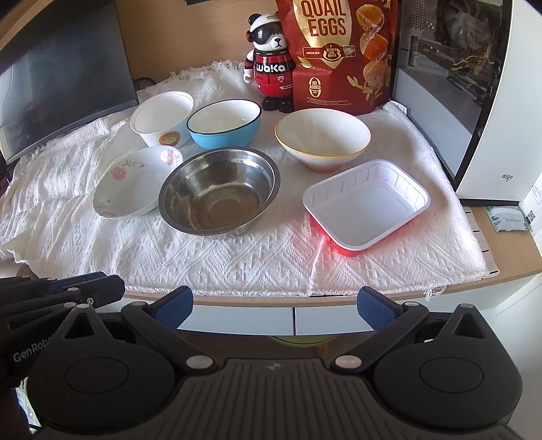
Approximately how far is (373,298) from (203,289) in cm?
23.8

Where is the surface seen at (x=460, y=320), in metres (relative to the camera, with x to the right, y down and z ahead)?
(0.065, 0.032, 0.066)

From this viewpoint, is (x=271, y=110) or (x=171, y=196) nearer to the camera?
(x=171, y=196)

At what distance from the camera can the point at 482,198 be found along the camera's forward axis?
0.321 metres

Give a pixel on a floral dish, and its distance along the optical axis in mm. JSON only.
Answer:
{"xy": [135, 182], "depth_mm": 440}

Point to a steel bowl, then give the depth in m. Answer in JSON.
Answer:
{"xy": [218, 194], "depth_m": 0.398}

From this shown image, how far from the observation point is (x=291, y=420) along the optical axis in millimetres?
38

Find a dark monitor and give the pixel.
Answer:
(61, 74)

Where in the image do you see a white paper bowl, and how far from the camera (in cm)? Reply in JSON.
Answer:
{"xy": [162, 118], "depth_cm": 50.0}

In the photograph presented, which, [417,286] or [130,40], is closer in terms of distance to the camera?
[417,286]

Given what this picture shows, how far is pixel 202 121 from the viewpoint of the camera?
45.8 centimetres

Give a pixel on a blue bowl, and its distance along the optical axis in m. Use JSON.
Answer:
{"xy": [223, 123], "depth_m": 0.475}

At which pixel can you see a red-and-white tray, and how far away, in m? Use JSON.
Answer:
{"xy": [366, 203], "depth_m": 0.362}

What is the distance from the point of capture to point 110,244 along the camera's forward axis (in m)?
0.358

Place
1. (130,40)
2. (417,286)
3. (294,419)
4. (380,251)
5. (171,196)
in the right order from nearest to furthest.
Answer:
(294,419) → (417,286) → (380,251) → (171,196) → (130,40)

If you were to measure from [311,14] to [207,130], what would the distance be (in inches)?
12.37

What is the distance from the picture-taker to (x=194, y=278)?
30.9 centimetres

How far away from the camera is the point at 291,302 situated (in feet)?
0.931

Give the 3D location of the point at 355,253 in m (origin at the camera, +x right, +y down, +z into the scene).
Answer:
(0.099, 0.031, 0.294)

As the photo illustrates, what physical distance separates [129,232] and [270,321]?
262 mm

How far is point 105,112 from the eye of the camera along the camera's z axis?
0.512 m

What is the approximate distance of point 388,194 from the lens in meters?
0.369

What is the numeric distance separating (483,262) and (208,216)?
41.2 cm
